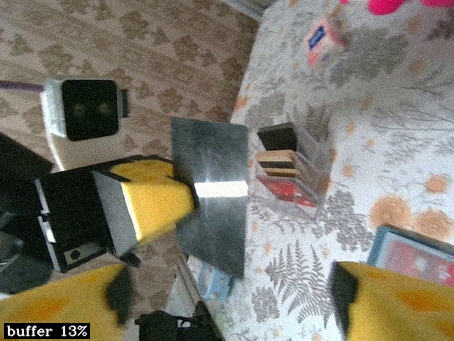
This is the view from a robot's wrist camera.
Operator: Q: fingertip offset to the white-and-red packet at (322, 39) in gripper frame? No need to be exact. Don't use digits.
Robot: Right by fourteen centimetres, then up by seven centimetres, then forward by thirty-nine centimetres
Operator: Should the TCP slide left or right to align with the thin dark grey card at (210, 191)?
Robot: Left
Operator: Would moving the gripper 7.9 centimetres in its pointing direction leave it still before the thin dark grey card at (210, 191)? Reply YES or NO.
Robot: NO
